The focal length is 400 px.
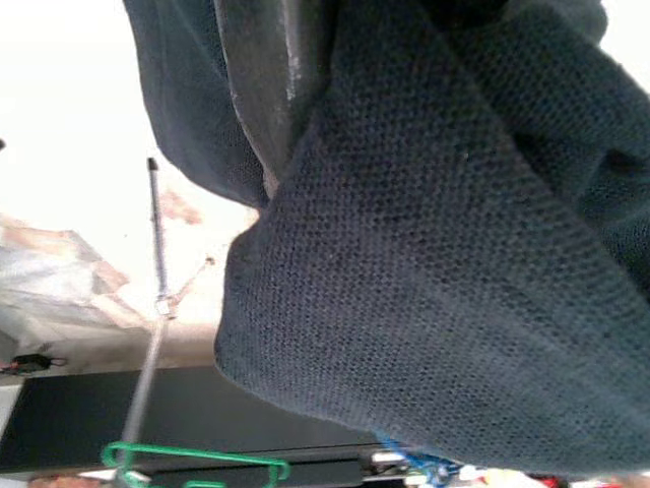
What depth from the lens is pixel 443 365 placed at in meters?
0.063

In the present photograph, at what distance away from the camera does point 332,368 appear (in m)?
0.066

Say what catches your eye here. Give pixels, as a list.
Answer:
- black garment (427,264)

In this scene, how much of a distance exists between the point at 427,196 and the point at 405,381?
2.9 centimetres

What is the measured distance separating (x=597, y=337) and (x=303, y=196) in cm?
4.9

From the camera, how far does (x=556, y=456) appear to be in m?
0.061

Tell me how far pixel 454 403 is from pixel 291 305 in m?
0.029

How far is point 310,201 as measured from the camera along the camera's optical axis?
0.059 meters

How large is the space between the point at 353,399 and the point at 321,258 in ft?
0.078

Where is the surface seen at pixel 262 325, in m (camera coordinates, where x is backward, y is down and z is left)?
(-0.067, 0.012, 0.010)

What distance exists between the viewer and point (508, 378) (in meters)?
0.063

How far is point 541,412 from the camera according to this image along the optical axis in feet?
0.195

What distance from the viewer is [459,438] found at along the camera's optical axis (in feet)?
0.201

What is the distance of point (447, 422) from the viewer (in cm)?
6.1

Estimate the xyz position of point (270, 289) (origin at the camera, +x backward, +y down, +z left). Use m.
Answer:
(-0.065, 0.006, 0.009)
